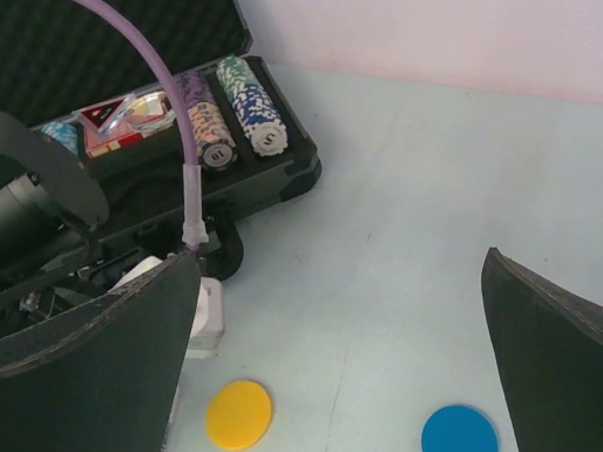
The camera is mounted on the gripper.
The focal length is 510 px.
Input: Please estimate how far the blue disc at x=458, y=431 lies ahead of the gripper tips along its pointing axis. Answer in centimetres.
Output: about 1.6 centimetres
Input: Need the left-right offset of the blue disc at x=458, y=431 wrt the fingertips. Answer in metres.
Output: right: 0.079 metres
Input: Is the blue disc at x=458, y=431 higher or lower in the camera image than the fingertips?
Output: lower
